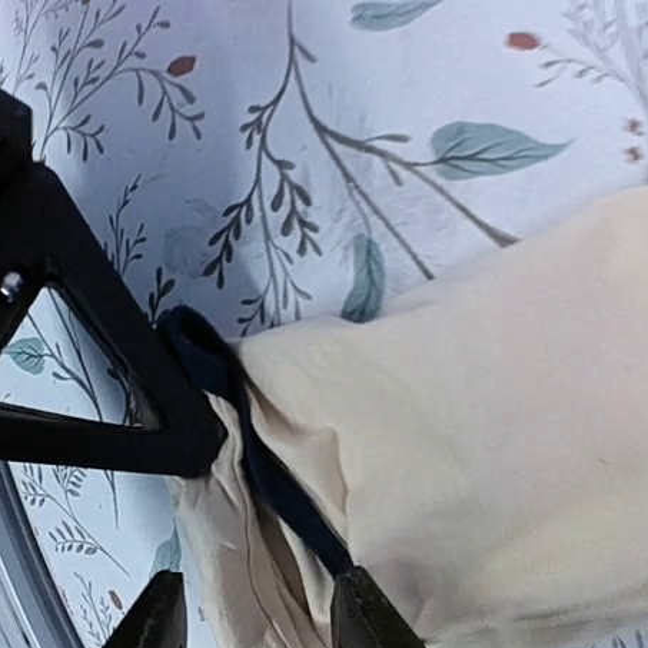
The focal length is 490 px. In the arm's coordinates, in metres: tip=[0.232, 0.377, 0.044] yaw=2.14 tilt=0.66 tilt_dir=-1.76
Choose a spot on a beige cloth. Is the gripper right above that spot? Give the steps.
Beige cloth: pixel (497, 439)
Where the gripper would land: (304, 547)
Offset right in the image ≈ 0.045 m
Offset up in the image ≈ 0.031 m
Image right, in the arm's axes = (cos(yaw), sin(yaw)) = (cos(2.14), sin(2.14)) = (-0.539, 0.842)
Image up, in the arm's axes = (-sin(yaw), cos(yaw)) = (-0.842, -0.539)
Move = offset right × image right + offset up × image up = 0.045 × (-0.539, 0.842) + 0.031 × (-0.842, -0.539) = (-0.050, 0.021) m
Goal = tip + move = (0.232, 0.377) + (-0.050, 0.021) = (0.182, 0.398) m
Length of the move = √((-0.050)² + 0.021²) = 0.054 m
Lined up (within 0.02 m)? 0.054 ≥ 0.02, so no
